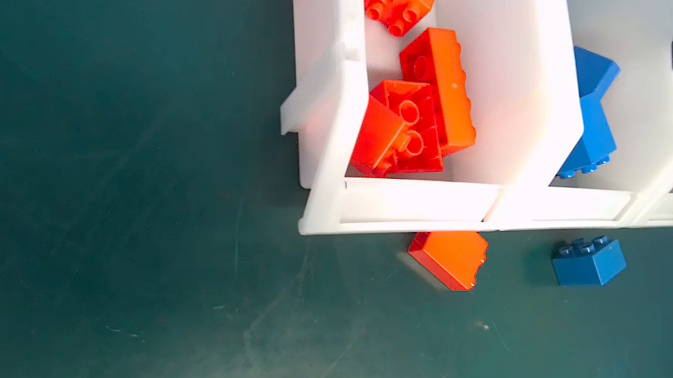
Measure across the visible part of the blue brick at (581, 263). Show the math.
Real size: about 4.6 cm
Edge pixels: (553, 267), (624, 258)
Size in the image = sqrt((624 - 553)^2 + (267 - 258)^2) = 72 px
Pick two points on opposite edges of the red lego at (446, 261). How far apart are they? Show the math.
Real size: about 4.1 cm
Edge pixels: (417, 261), (485, 261)
Size in the image = 485 - 417 = 68 px
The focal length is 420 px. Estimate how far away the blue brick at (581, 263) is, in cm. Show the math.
Distance = focal length * real size / size in the image = 420 * 4.6 / 72 = 26.8 cm
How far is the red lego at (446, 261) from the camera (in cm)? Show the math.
Distance = focal length * real size / size in the image = 420 * 4.1 / 68 = 25.3 cm
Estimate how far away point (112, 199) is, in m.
0.177
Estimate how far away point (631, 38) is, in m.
0.288
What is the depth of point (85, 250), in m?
0.170
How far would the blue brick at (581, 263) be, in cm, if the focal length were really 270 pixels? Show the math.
Distance = focal length * real size / size in the image = 270 * 4.6 / 72 = 17.2 cm
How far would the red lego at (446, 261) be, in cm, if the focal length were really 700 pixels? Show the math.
Distance = focal length * real size / size in the image = 700 * 4.1 / 68 = 42.2 cm
